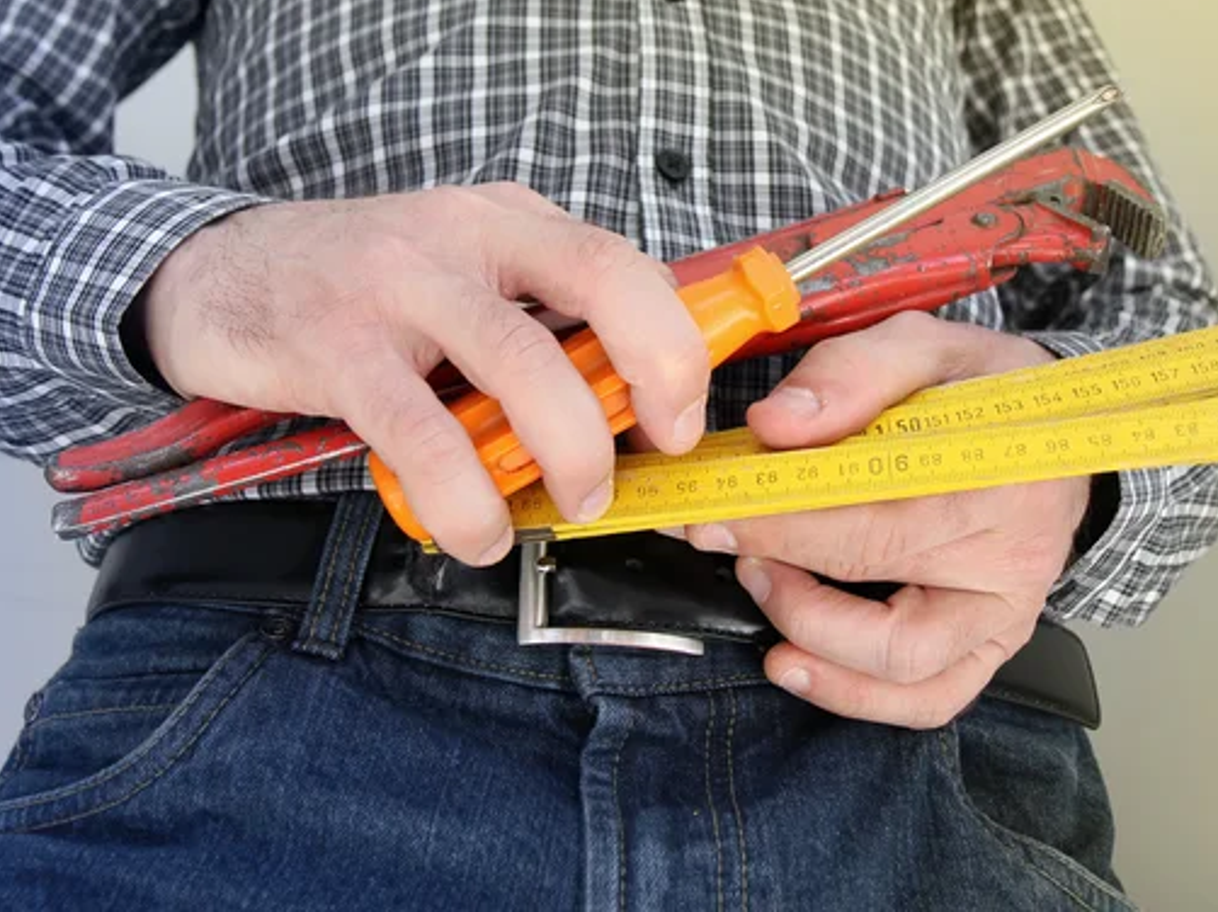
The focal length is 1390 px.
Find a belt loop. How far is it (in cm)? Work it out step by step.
Pixel: (340, 576)
Edges: (316, 653), (365, 493)
Apparent size = √((365 − 316)² + (653 − 493)²) = 167 px
Real size ≈ 4.5 cm
Distance from the camera = focal length × real size / apparent size = 1390 × 4.5 / 167 = 37.5 cm
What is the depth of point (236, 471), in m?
0.347
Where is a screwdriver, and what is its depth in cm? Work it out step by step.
Pixel: (719, 318)
Edges: (384, 500), (1119, 93)
Apparent size = √((1119 − 384)² + (500 − 93)²) = 840 px
Real size ≈ 19.4 cm
Distance from the camera = focal length × real size / apparent size = 1390 × 19.4 / 840 = 32.1 cm
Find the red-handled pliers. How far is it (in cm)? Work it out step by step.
Pixel: (833, 304)
Edges: (57, 508), (1143, 187)
Apparent size = √((1143 − 57)² + (508 − 187)²) = 1132 px
Real size ≈ 30.3 cm
Distance from the camera = focal length × real size / apparent size = 1390 × 30.3 / 1132 = 37.2 cm
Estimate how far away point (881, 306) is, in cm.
37.7
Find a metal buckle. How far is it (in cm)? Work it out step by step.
Pixel: (578, 634)
Edges: (520, 588), (702, 653)
Apparent size = √((702 − 520)² + (653 − 588)²) = 193 px
Real size ≈ 5.2 cm
Distance from the camera = focal length × real size / apparent size = 1390 × 5.2 / 193 = 37.5 cm
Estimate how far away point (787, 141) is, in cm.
45.0
